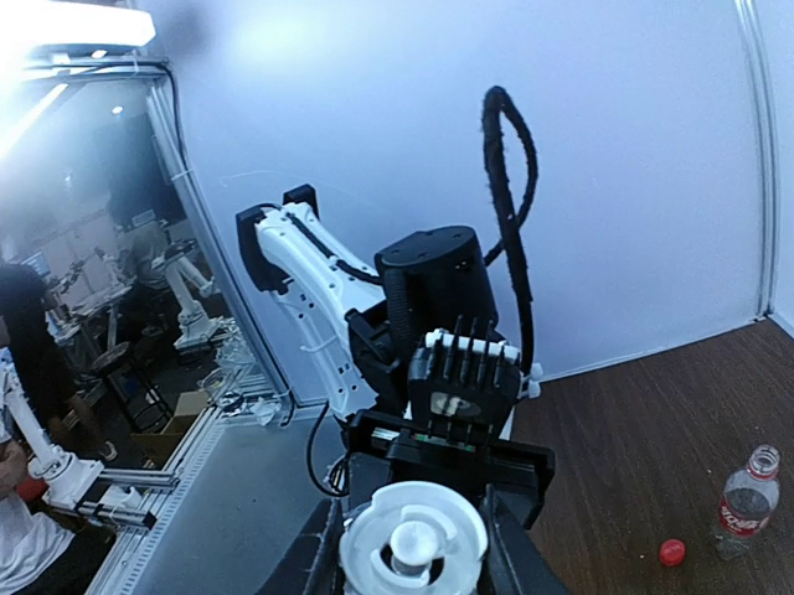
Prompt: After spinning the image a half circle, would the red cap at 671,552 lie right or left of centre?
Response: left

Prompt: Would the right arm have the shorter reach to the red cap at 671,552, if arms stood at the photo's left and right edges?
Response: yes

